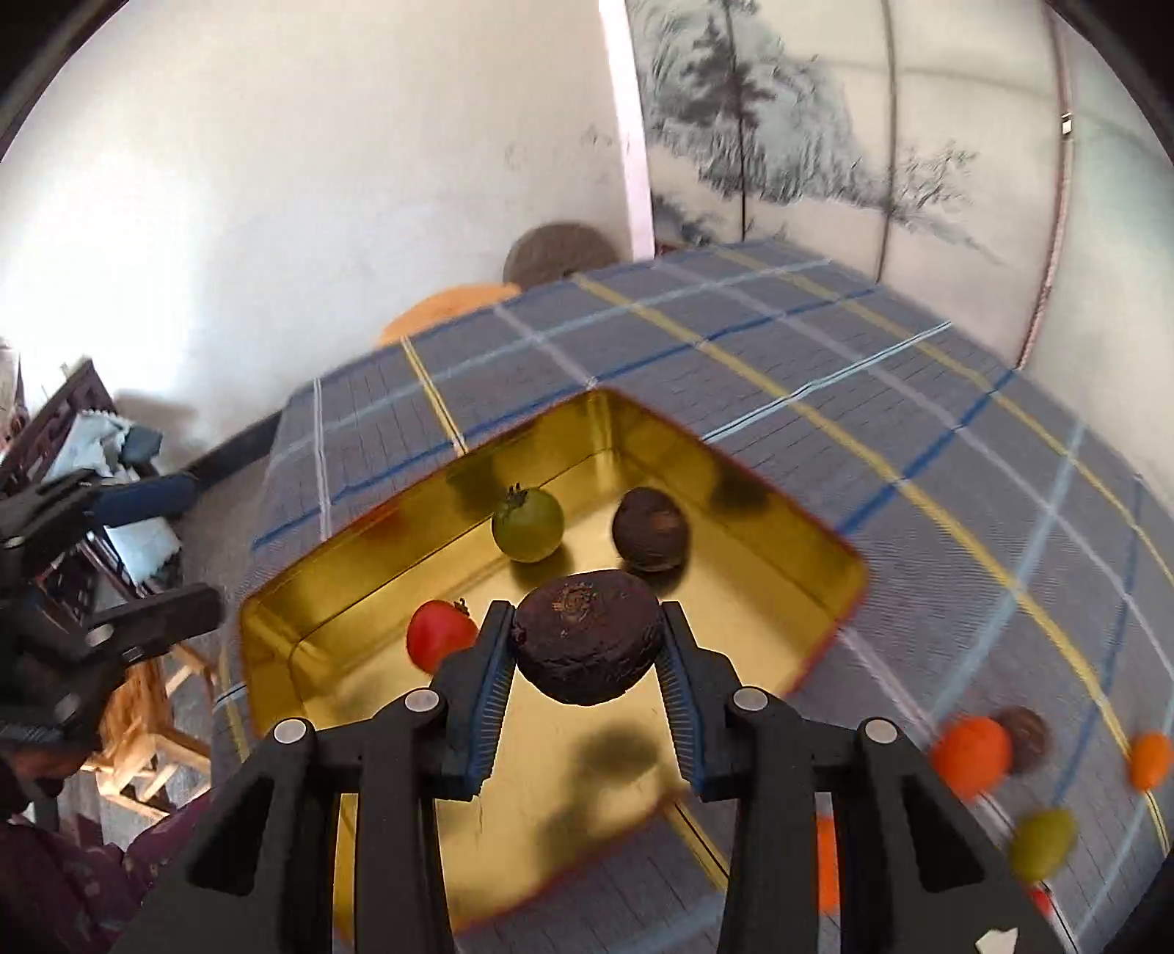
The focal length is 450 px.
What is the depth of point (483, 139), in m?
1.15
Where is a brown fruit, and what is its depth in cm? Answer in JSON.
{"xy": [585, 637], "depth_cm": 10.9}
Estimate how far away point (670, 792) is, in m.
0.14
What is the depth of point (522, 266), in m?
1.45
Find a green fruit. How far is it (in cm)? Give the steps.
Pixel: (527, 521)
Edge pixels: (520, 562), (535, 488)
Apparent span = sqrt((535 - 520)^2 + (562 - 488)^2) = 76 px
Physical span ≈ 3.6 cm
Distance = focal length * physical span / apparent span = 450 * 3.6 / 76 = 21.3 cm
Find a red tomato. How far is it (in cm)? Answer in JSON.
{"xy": [442, 627], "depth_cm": 17.8}
